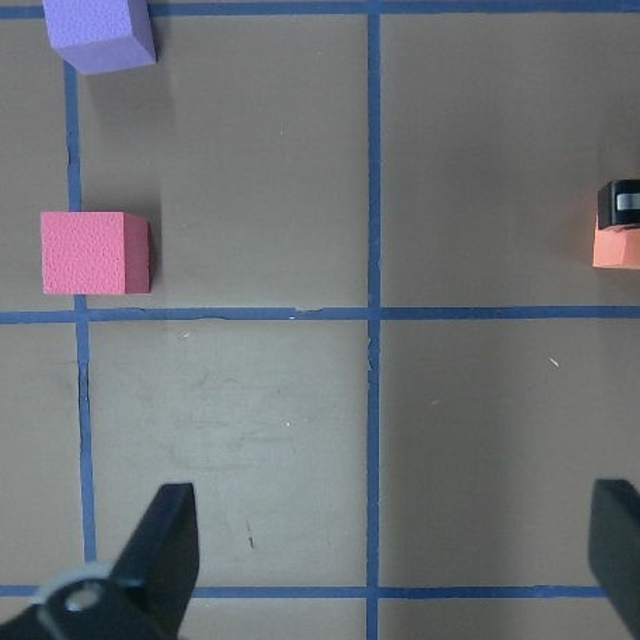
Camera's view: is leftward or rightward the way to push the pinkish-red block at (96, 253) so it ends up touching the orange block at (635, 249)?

Rightward.

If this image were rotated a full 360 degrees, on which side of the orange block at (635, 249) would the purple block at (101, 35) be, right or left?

Left.

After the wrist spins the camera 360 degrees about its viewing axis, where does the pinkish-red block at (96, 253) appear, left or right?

Left.

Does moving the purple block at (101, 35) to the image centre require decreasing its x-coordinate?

No.

